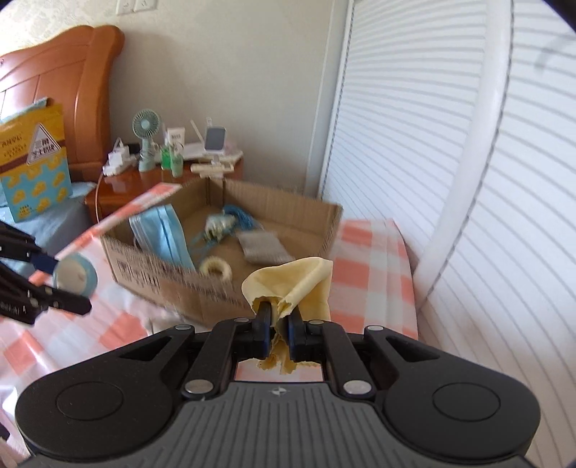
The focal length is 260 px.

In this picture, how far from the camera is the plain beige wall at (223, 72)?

Seen from the camera, the plain beige wall at (223, 72) lies at a depth of 84.1 cm.

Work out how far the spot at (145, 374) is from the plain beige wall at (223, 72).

Between the spot at (145, 374) and the plain beige wall at (223, 72), the distance is 105.9 cm.

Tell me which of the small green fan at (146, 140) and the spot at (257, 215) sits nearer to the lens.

When the small green fan at (146, 140) and the spot at (257, 215) are compared by distance to the camera, the closer is the spot at (257, 215).

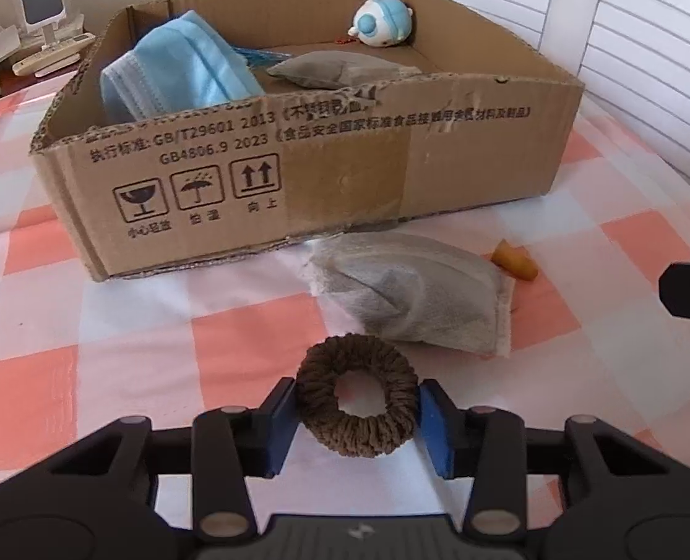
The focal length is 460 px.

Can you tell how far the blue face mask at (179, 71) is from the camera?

The blue face mask at (179, 71) appears at a camera distance of 18.2 cm.

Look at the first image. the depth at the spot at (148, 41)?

The estimated depth of the spot at (148, 41) from the camera is 70.8 cm.

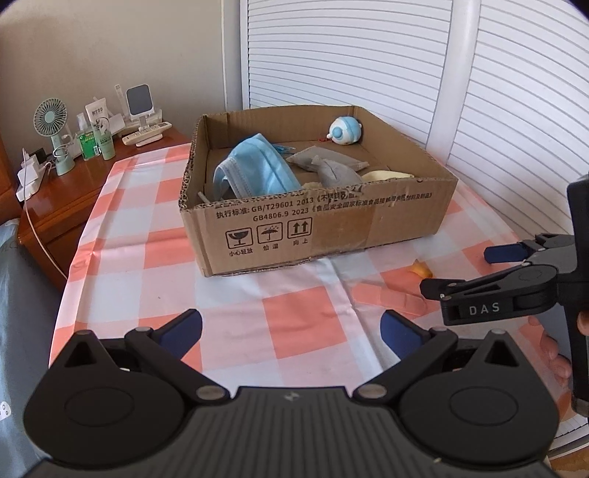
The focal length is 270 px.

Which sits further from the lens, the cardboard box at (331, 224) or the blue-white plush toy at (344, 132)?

Measured from the camera, the farther of the blue-white plush toy at (344, 132) and the cardboard box at (331, 224) is the blue-white plush toy.

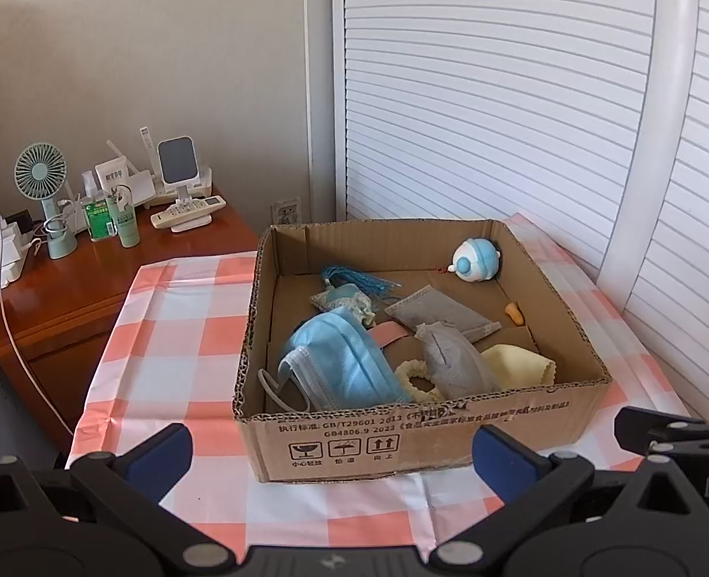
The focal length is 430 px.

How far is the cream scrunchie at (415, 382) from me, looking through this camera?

The estimated depth of the cream scrunchie at (415, 382) from the camera is 33.5 cm.

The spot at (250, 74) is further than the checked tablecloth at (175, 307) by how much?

The depth of the spot at (250, 74) exceeds that of the checked tablecloth at (175, 307) by 44.7 cm.

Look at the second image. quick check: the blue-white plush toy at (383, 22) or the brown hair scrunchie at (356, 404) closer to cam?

Comparing the blue-white plush toy at (383, 22) and the brown hair scrunchie at (356, 404), the smaller distance from the camera belongs to the brown hair scrunchie.

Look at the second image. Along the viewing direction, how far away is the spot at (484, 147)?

The picture puts the spot at (484, 147) at a depth of 20.5 cm.

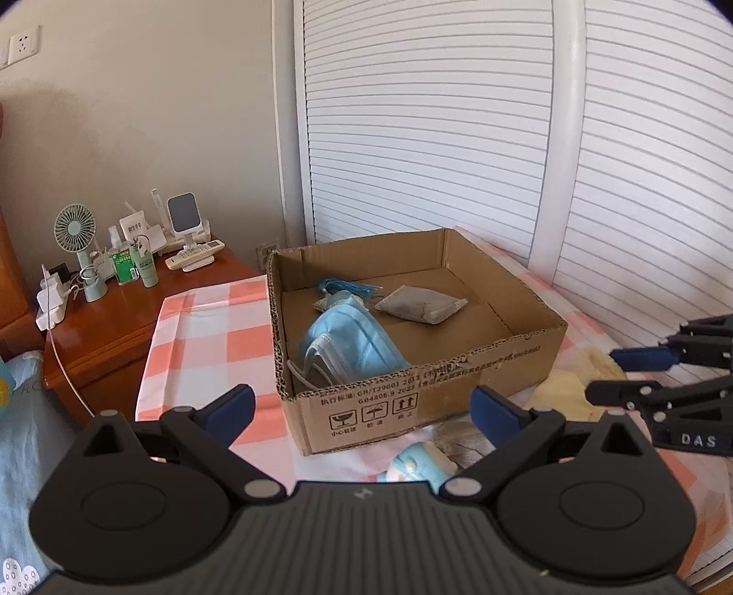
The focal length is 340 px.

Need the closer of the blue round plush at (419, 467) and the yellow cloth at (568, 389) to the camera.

Of the yellow cloth at (568, 389) and the blue round plush at (419, 467), the one nearer the lens is the blue round plush.

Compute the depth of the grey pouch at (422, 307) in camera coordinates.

From the lens, the grey pouch at (422, 307) is about 37.1 cm away.

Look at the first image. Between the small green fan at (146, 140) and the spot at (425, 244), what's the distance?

As the crow flies, the small green fan at (146, 140) to the spot at (425, 244) is 86.7 cm.

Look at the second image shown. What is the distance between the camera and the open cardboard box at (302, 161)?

From where the picture was taken, the open cardboard box at (302, 161) is about 18.4 cm away.

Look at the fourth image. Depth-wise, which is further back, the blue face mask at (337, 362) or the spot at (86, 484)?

Of the blue face mask at (337, 362) and the spot at (86, 484), the more remote from the camera is the blue face mask at (337, 362).

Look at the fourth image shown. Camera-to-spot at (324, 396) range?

Relative to the camera, the spot at (324, 396) sits at a depth of 28.0 cm.

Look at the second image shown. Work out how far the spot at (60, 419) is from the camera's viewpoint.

The picture puts the spot at (60, 419) at a depth of 15.7 cm.

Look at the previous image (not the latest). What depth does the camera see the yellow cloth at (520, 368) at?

The distance between the lens and the yellow cloth at (520, 368) is 32.3 cm.

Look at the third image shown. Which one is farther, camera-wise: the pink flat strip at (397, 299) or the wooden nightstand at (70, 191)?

Between the pink flat strip at (397, 299) and the wooden nightstand at (70, 191), the more distant from the lens is the wooden nightstand.

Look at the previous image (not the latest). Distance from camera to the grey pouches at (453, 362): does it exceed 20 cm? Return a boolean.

true

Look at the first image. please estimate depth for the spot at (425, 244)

Relative to the camera, the spot at (425, 244) sits at a depth of 43.5 cm.

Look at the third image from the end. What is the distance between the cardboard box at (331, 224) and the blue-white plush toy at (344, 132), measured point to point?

Going straight from the cardboard box at (331, 224) to the blue-white plush toy at (344, 132) covers 22.6 cm.

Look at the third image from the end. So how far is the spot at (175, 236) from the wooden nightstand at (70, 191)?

A string stretched from the spot at (175, 236) to the wooden nightstand at (70, 191) would measure 42.2 cm.

